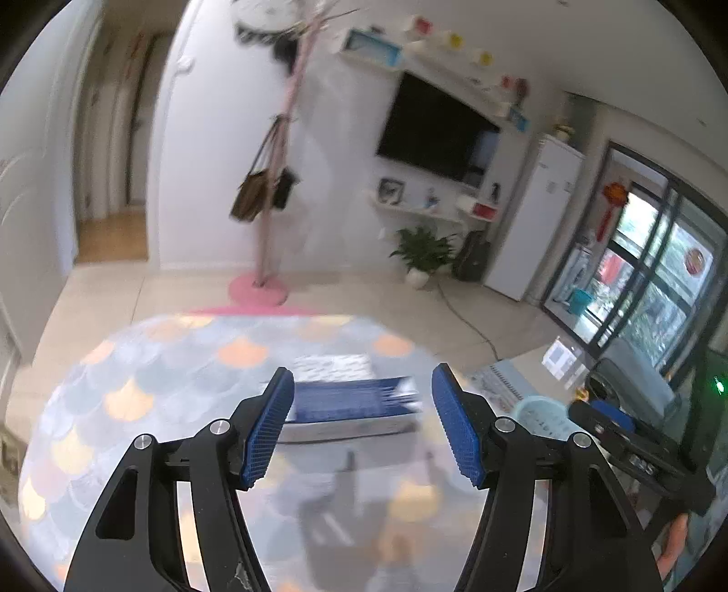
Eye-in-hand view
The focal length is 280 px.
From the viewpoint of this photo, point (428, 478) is 8.9 inches away.
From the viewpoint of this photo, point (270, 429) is 3.3 inches away.
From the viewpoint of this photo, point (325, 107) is 51.5 inches away.
